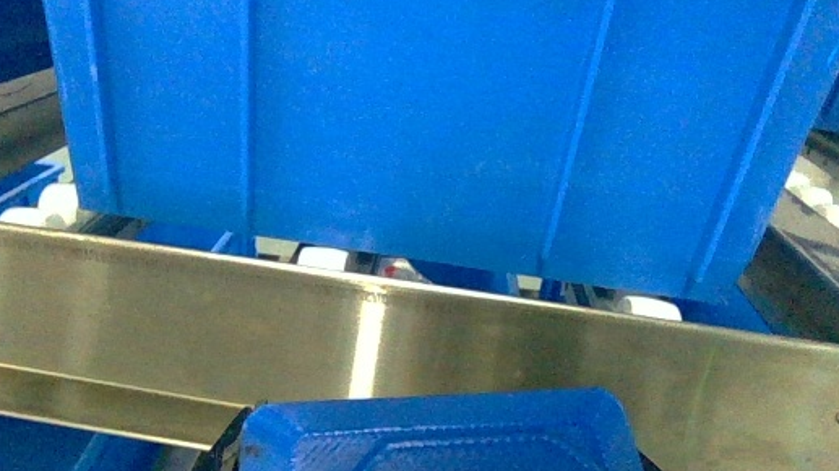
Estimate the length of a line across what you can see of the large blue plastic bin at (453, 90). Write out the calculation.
Actual size ≈ 32.3 cm
Edge pixels: (62, 90), (828, 90)
Size in the image = 828 − 62 = 766 px
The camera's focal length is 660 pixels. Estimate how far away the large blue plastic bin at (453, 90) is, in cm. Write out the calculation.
Depth = focal length × actual size / size in the image = 660 × 32.3 / 766 = 27.8 cm
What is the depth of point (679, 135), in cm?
26.9
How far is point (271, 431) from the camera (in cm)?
7.2
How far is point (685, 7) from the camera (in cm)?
24.6
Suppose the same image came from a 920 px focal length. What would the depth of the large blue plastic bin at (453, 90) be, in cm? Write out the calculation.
Depth = focal length × actual size / size in the image = 920 × 32.3 / 766 = 38.8 cm
